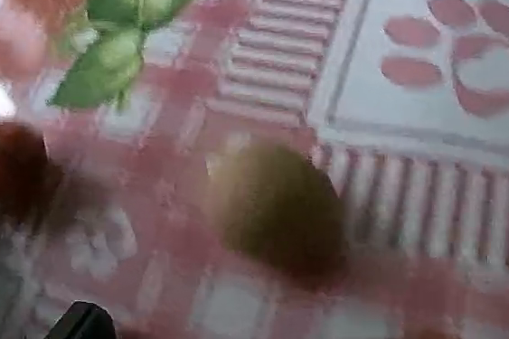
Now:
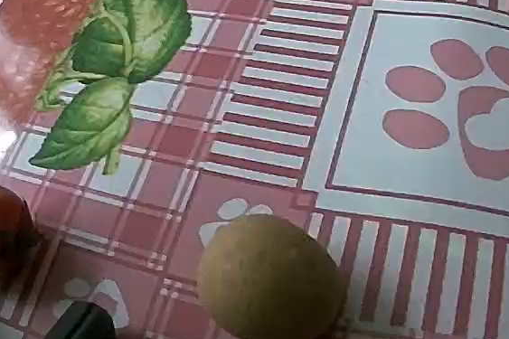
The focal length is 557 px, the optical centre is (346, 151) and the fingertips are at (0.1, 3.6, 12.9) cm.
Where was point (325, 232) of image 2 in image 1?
[325, 163]
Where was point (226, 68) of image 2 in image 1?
[234, 18]
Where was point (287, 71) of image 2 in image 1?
[293, 21]
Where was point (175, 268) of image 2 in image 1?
[183, 195]
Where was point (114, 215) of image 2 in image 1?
[125, 149]
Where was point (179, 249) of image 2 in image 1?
[186, 179]
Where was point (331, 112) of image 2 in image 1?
[333, 57]
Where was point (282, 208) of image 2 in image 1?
[285, 141]
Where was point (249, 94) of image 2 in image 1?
[255, 41]
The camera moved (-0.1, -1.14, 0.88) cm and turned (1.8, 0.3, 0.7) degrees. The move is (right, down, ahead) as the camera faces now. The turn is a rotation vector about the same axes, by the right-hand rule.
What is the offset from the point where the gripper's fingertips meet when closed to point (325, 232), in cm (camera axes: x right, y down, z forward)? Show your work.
Same point in image 1: (325, 163)
Lens distortion: small
Without the rotation = (325, 163) rotated by (-1.8, -0.3, -0.7) degrees = (322, 181)
Parallax in y = 181 - 232 = -51 px
Pixels from centre = 181 - 151 = 30 px
Depth = (focal length * move down - pixels from centre * move ahead) / parallax = (557 * (-1.14) - 30 * 0.88) / (-51) = (-634.98 - 26.4) / (-51) = -661.38 / (-51) = 13.0 cm
Right of the camera = (x - centre x) * depth / focal length = (325 - 346) * 13.0 / 557 = -0.5 cm
Down from the camera = (y - centre y) * depth / focal length = (232 - 151) * 13.0 / 557 = 1.9 cm
Offset = (right, down, depth) - fingertips = (-0.5, 1.9, 13.0) - (0.1, 3.6, 12.9) = (-0.6, -1.7, 0.1) cm
Between the fingers? maybe
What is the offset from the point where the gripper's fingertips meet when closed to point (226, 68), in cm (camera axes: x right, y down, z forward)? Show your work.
Same point in image 1: (234, 18)
Lens distortion: too large to triangulate
Depth by eye ≈ 15.6 cm
Right of the camera ≈ -3.5 cm
Down from the camera ≈ -2.4 cm
Offset = (right, down, depth) - fingertips = (-3.5, -2.4, 15.6) - (0.1, 3.6, 12.9) = (-3.6, -6.0, 2.7) cm
Between the fingers? no
